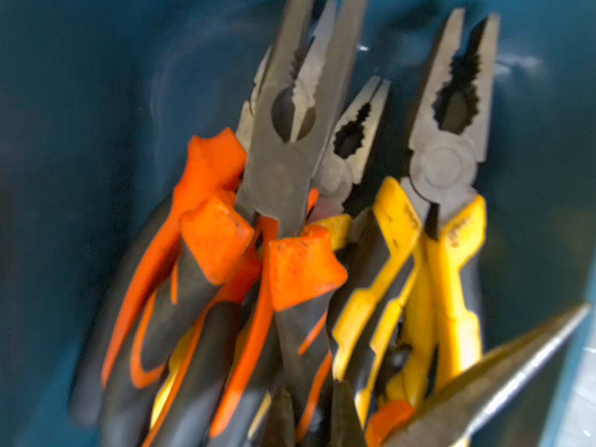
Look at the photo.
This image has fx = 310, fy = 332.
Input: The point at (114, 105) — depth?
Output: ~10.5 cm
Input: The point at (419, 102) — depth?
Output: ~9.5 cm
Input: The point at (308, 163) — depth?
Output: ~8.0 cm
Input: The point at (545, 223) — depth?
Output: ~9.9 cm
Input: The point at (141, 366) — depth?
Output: ~9.3 cm
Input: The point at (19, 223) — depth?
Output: ~7.8 cm
